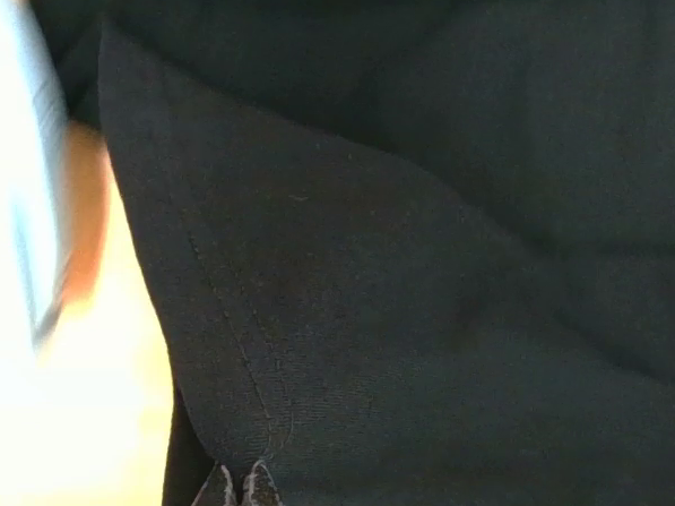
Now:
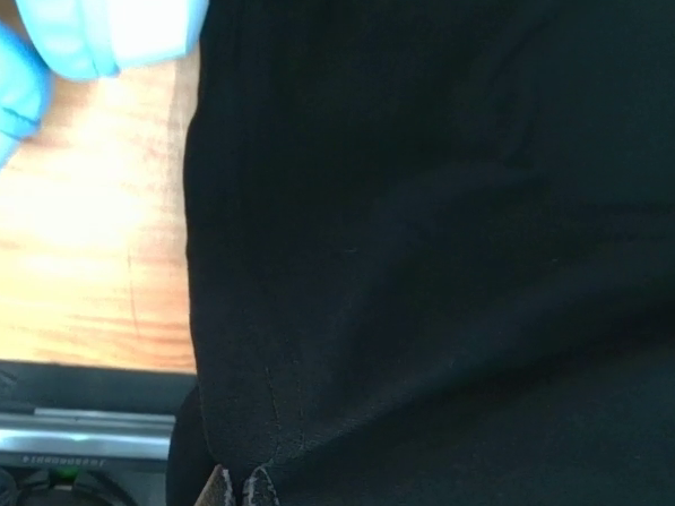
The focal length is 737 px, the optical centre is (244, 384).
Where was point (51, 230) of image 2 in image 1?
out of view
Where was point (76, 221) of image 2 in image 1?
out of view
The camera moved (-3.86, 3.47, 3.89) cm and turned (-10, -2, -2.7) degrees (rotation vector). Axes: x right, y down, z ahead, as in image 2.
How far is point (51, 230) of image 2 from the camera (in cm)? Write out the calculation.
Match in image 1: out of view, so can't triangulate
Depth by eye ≈ 27.1 cm
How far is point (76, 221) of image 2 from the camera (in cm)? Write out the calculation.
Match in image 1: out of view, so can't triangulate
Depth by eye ≈ 27.0 cm
